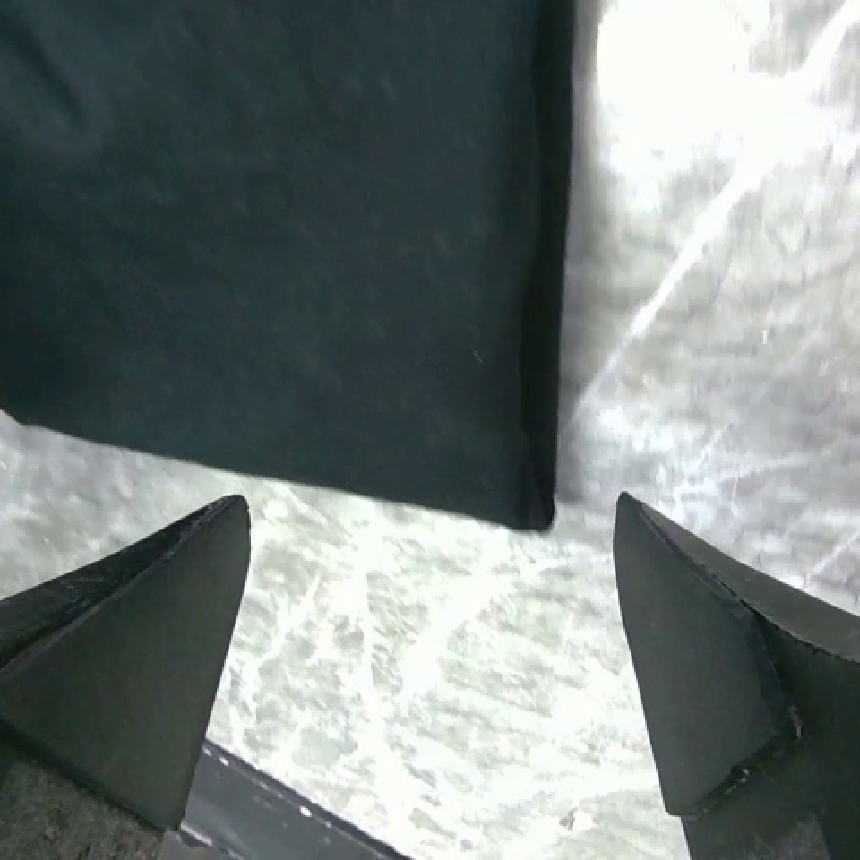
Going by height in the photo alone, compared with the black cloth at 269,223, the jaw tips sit lower.
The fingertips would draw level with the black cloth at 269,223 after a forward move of 0.096m.
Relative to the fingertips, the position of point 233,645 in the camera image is lower.
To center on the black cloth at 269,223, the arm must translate left.
